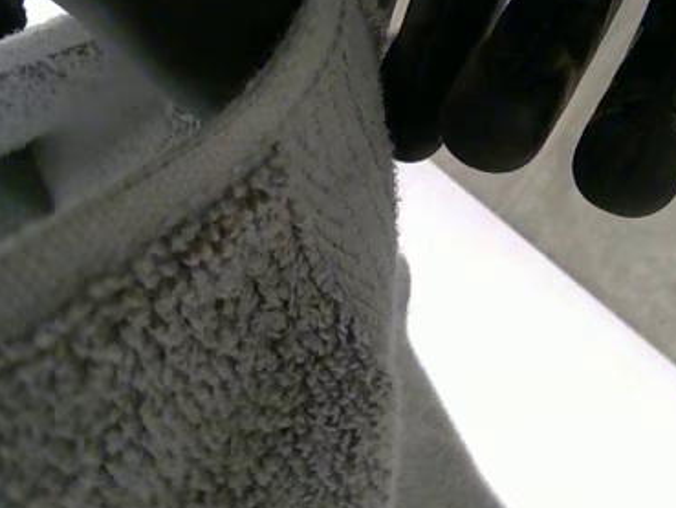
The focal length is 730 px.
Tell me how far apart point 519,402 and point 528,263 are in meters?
0.219

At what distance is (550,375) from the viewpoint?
24.07 inches

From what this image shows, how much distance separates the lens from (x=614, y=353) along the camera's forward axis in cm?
67.6

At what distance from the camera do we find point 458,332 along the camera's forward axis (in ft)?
1.997

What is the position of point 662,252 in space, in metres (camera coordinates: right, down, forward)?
(0.324, -0.001, 0.698)

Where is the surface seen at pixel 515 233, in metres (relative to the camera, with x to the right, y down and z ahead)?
(0.198, -0.023, 0.791)

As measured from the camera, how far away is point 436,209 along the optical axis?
766 millimetres

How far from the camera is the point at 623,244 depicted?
722 mm

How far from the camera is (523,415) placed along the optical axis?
555mm

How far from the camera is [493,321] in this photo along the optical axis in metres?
0.641

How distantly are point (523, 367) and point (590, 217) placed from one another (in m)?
0.221

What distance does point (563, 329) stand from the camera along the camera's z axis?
2.212 ft

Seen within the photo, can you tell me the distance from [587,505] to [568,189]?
1.167 ft

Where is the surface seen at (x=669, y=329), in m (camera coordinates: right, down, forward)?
(0.332, 0.076, 0.702)

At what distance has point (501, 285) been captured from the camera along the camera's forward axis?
69.6 cm
